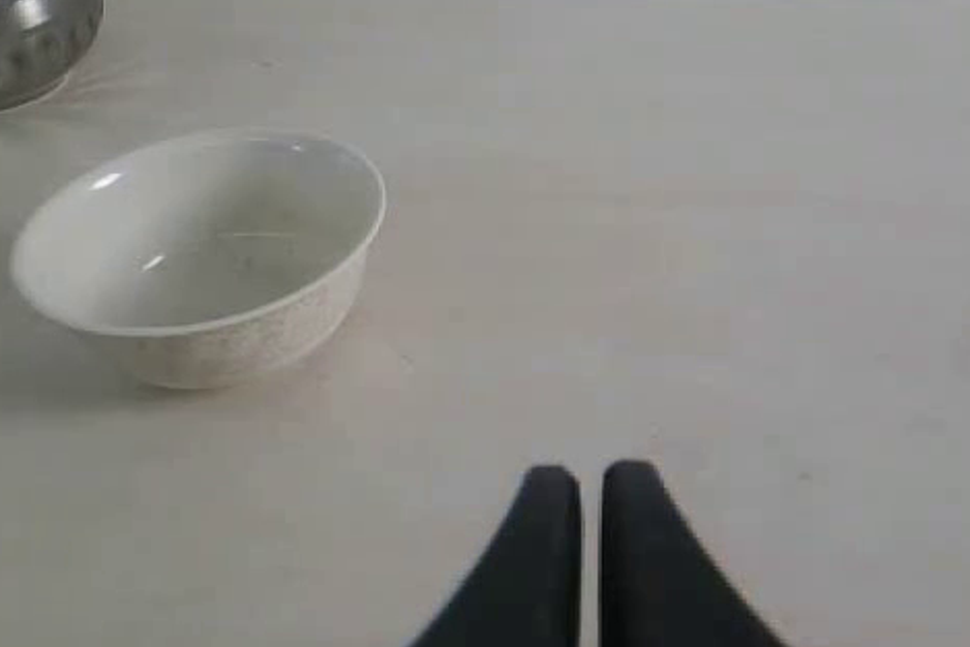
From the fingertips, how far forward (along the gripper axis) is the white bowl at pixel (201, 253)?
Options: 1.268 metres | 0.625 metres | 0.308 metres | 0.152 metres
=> 0.308 metres
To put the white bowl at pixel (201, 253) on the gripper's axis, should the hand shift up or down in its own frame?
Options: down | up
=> down
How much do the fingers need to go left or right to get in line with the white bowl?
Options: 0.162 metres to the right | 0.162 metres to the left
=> 0.162 metres to the left
